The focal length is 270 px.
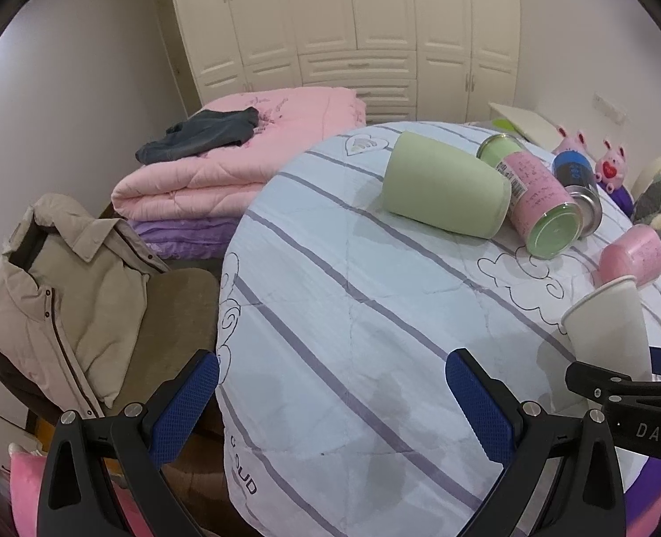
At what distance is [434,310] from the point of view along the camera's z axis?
18.0 cm

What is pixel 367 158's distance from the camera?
324 millimetres

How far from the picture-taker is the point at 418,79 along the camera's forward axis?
4.842ft

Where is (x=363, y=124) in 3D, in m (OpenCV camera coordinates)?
(0.145, -0.634, 1.076)

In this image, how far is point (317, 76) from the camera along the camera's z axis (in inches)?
60.27

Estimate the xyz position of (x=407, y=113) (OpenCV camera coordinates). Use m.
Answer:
(0.556, -1.117, 1.684)

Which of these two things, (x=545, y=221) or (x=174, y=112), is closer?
(x=545, y=221)

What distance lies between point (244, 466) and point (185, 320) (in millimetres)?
492

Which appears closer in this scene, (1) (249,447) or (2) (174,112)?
(1) (249,447)

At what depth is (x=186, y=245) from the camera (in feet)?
2.974

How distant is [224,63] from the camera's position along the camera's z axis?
56.23 inches

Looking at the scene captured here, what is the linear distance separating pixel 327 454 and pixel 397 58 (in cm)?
201.0

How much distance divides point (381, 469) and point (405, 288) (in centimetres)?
12.5

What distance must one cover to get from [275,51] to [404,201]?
1.887 m

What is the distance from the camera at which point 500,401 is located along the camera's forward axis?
0.067 m

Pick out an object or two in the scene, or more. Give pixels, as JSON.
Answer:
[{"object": "beige jacket", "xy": [58, 291]}]

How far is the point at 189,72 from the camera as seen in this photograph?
2.341 metres

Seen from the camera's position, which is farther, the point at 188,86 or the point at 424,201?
the point at 188,86
